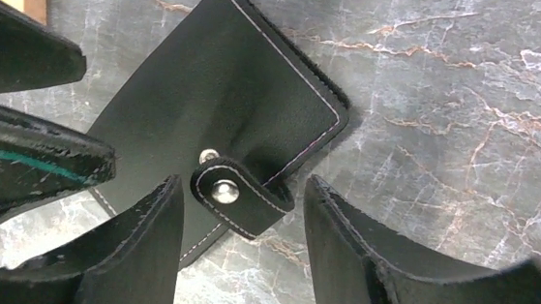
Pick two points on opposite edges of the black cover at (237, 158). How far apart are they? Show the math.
True span ≈ 8.6 cm
Opposite edges: (139, 68), (290, 208)
Span in the image = √((290 − 139)² + (208 − 68)²) = 206 px
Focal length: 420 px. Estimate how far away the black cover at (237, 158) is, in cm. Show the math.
Distance = focal length × true span / span in the image = 420 × 8.6 / 206 = 17.5 cm
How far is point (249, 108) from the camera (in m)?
0.162
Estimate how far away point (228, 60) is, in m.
0.164
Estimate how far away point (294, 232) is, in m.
0.172
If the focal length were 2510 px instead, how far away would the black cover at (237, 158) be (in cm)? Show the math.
Distance = focal length × true span / span in the image = 2510 × 8.6 / 206 = 104.8 cm
